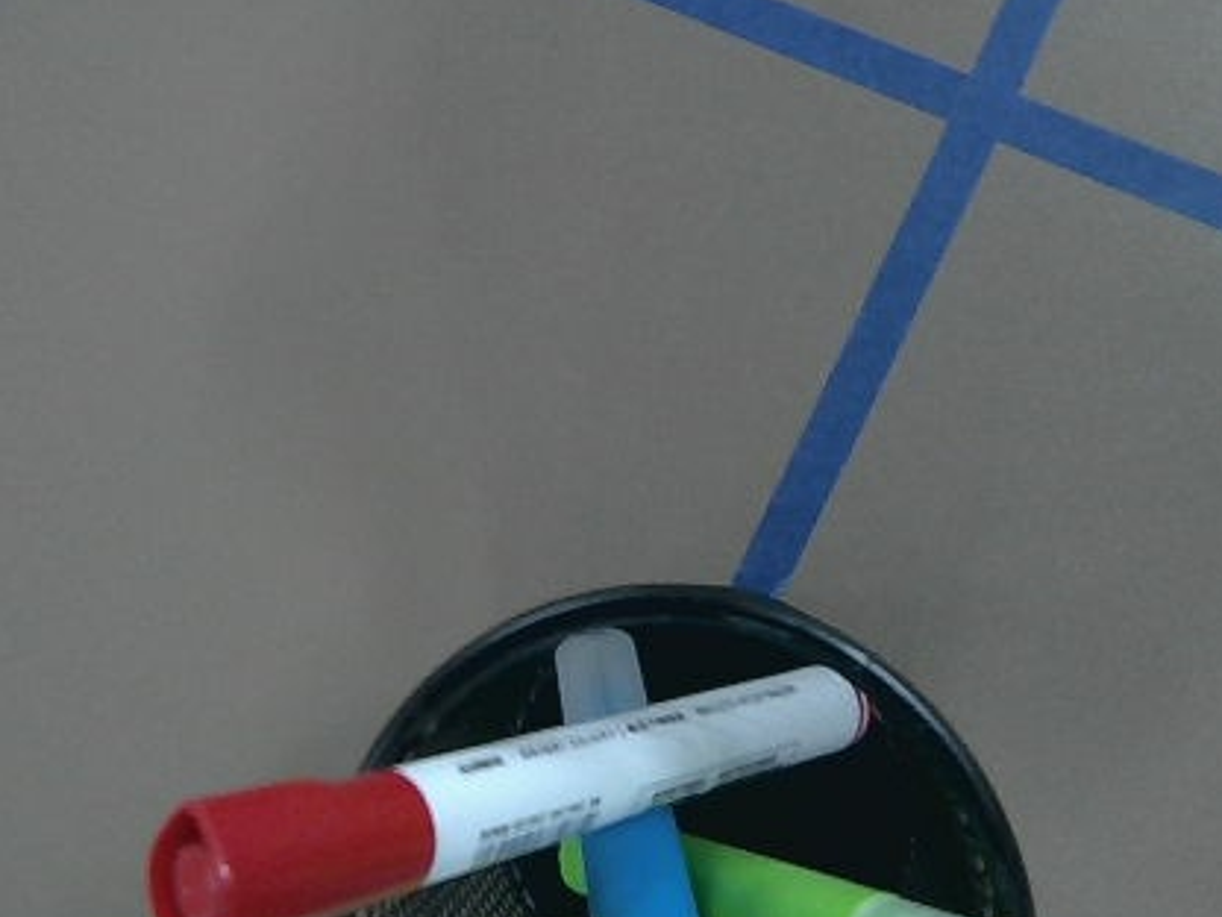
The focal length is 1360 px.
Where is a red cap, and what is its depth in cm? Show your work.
Position in the image: (259, 862)
Edge pixels: (152, 893), (426, 806)
Apparent span = √((426 - 152)² + (893 - 806)²) = 287 px
Real span ≈ 2.7 cm
Distance = focal length · real span / apparent span = 1360 · 2.7 / 287 = 12.8 cm
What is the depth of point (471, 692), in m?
0.183
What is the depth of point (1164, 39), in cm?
26.1
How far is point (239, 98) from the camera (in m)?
0.288
